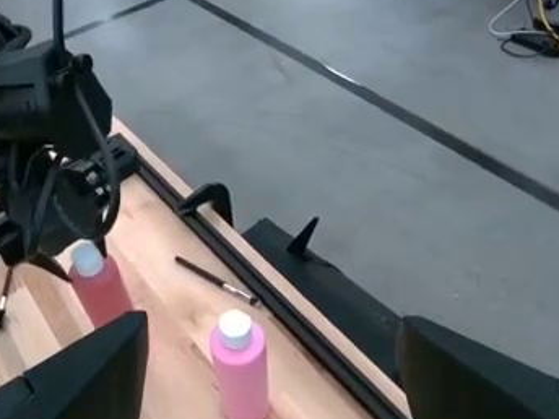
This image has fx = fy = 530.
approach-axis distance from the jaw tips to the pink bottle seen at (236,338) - 11.4 in
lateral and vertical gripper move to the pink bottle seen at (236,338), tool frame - left by 0.1 in, then down by 6.8 in
